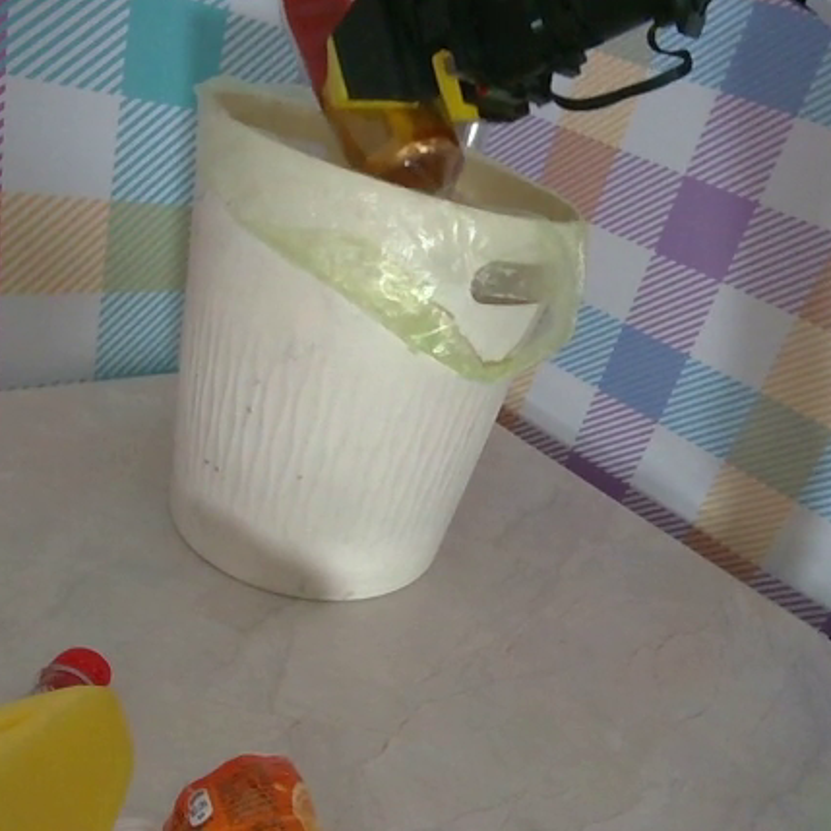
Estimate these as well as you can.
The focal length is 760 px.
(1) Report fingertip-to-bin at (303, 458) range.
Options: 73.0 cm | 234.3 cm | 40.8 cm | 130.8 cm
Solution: 40.8 cm
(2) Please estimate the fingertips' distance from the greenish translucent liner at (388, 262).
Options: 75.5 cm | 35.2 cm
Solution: 35.2 cm
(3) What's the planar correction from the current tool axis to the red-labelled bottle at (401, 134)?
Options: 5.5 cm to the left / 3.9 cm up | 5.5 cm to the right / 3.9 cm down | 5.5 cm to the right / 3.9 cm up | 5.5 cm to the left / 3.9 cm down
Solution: 5.5 cm to the left / 3.9 cm up
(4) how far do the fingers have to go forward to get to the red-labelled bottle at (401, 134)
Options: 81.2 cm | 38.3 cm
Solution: 38.3 cm
